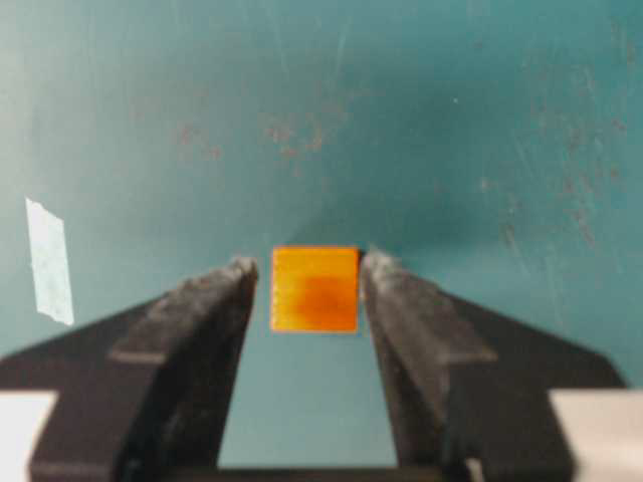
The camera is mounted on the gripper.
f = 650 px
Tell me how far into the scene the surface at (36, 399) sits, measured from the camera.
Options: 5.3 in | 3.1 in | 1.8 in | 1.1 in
3.1 in
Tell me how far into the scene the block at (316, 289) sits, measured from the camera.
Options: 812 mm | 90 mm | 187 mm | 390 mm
187 mm
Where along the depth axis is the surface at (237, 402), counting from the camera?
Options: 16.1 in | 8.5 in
8.5 in
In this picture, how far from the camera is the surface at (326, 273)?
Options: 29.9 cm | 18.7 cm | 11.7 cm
18.7 cm
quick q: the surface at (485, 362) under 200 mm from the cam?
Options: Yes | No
Yes
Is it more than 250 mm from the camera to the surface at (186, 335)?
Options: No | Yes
No
